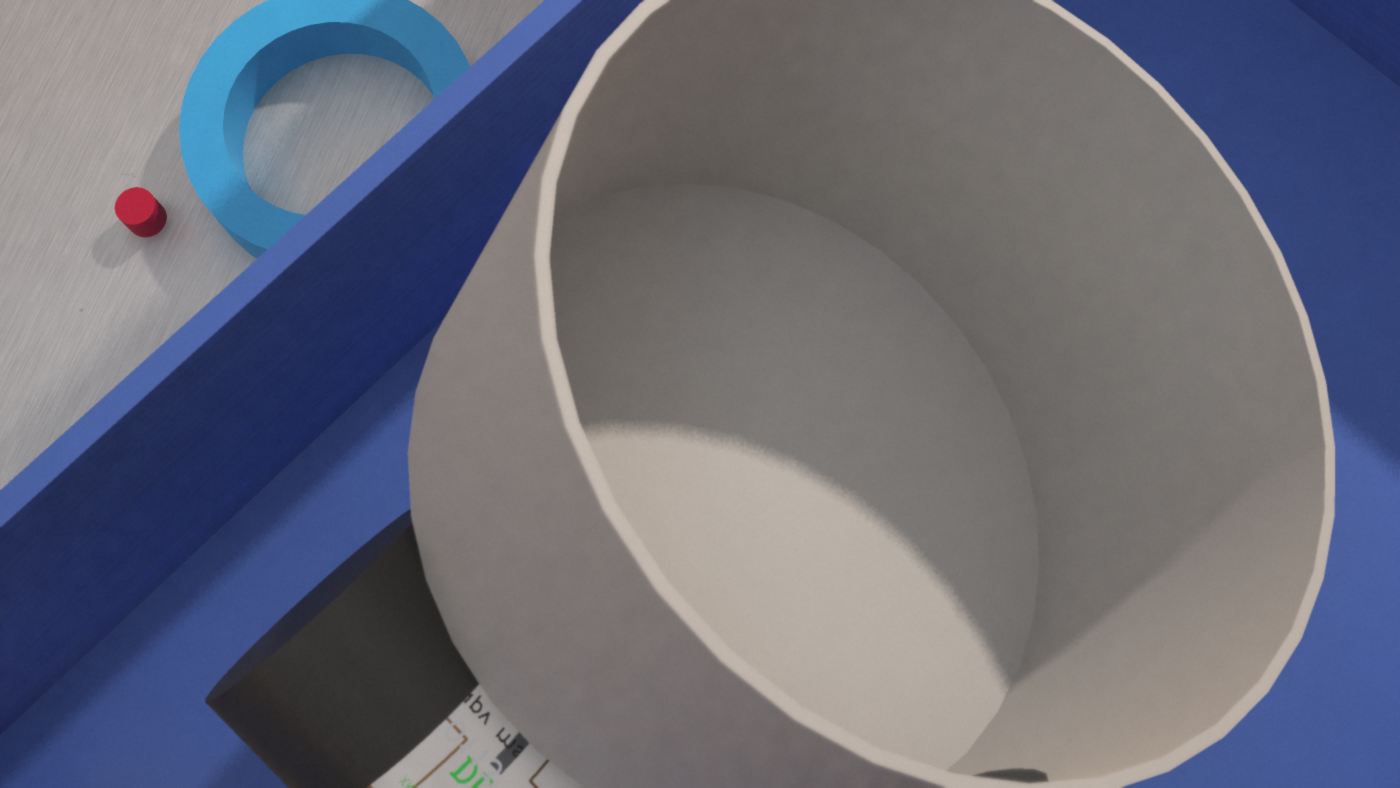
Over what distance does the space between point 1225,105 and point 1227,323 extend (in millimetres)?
204

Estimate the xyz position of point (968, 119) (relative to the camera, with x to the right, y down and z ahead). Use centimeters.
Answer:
(7.3, -7.5, 41.5)

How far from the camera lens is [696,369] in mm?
429

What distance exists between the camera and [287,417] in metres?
0.50

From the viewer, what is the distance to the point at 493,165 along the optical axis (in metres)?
0.48

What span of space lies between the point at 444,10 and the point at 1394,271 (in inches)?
14.34

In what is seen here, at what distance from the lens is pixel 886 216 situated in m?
0.46

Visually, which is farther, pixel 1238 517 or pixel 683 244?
pixel 683 244

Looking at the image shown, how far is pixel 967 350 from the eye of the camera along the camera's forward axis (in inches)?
18.57

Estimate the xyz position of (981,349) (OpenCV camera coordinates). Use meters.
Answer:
(0.087, -0.014, 0.470)

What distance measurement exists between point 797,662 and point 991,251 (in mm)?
134

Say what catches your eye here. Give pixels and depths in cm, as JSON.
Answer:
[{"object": "cap", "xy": [140, 212], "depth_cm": 54.7}]

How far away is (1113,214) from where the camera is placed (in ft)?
1.35

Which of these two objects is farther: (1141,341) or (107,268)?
(107,268)

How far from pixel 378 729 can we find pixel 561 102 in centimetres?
21.6

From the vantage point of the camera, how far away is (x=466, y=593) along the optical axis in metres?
0.36

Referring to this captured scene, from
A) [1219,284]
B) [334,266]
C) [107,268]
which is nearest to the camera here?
[1219,284]

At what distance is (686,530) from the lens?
0.41 meters
